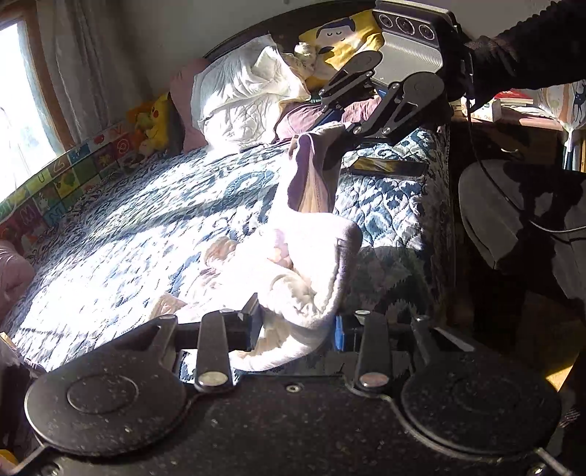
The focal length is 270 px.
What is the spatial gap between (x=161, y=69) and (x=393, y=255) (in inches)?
76.74

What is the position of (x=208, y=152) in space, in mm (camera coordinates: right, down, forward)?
(-406, -397, 1214)

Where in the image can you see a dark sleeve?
(531, 48)

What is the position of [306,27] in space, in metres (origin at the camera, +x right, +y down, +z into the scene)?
(0.050, -0.909, 0.936)

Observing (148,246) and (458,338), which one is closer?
(458,338)

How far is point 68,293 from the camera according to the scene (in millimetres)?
547

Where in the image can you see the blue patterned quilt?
[147, 220]

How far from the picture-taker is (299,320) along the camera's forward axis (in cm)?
12.9

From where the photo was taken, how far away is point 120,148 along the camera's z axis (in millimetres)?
1563

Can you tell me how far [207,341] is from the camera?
0.08 meters

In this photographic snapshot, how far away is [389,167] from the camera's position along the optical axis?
20.59 inches

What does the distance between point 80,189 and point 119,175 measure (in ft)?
1.02

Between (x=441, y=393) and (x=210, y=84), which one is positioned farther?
(x=210, y=84)

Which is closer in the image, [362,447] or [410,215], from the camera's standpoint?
[362,447]

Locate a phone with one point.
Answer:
(388,168)

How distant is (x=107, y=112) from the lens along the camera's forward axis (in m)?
1.41

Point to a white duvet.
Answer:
[242,95]

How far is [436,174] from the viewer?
0.50 meters

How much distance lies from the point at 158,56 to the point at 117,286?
1735 millimetres

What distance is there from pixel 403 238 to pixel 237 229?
299 mm

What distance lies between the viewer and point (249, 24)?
1120mm
